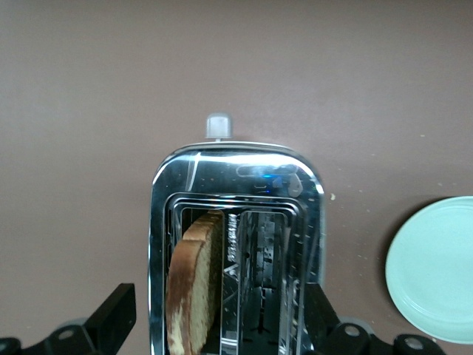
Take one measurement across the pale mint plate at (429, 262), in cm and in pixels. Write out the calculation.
True span: about 17.7 cm
Edge pixels: (429, 205), (429, 333)
Span in pixels = 333 - 205 = 128 px
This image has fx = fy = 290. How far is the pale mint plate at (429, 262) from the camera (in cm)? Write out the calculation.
Depth = focal length * true span / span in pixels = 290 * 17.7 / 128 = 40.1 cm
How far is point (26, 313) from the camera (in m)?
0.485
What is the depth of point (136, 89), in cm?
42.6
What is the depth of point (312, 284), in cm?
14.6
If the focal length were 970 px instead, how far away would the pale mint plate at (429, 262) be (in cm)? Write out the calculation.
Depth = focal length * true span / span in pixels = 970 * 17.7 / 128 = 134.1 cm
